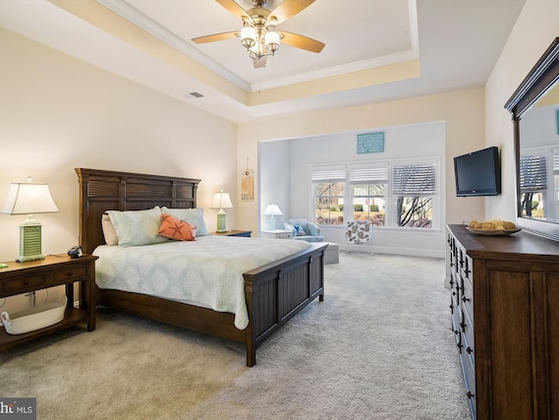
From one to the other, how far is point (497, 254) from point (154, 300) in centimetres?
263

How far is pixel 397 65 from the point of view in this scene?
3871 mm

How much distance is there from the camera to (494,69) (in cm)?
334

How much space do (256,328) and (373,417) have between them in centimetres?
98

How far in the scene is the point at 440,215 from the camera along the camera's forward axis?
6.36 metres

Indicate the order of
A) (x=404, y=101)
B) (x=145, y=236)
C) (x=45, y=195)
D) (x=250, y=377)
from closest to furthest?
(x=250, y=377), (x=45, y=195), (x=145, y=236), (x=404, y=101)

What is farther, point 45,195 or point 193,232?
point 193,232

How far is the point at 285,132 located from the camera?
5.41m

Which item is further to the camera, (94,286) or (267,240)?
(267,240)

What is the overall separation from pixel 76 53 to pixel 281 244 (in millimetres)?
2994

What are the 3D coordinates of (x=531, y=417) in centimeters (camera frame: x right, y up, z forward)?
(111, -91, 129)

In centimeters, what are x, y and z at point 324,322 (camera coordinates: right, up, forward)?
(46, -113, 299)

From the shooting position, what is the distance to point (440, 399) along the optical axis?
1.81 m

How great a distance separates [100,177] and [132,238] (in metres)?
0.85

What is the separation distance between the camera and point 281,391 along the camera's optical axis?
1898 millimetres

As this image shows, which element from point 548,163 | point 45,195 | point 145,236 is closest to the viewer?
point 548,163

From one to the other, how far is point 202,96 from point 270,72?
1075 millimetres

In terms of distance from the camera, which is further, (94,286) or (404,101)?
(404,101)

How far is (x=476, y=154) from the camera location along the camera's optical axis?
10.7ft

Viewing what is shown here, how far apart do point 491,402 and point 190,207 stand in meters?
4.25

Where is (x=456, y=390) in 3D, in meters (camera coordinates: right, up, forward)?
(1.13, -1.15, 1.89)

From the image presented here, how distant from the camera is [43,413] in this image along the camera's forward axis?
1709mm

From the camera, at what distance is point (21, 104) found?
9.43 feet
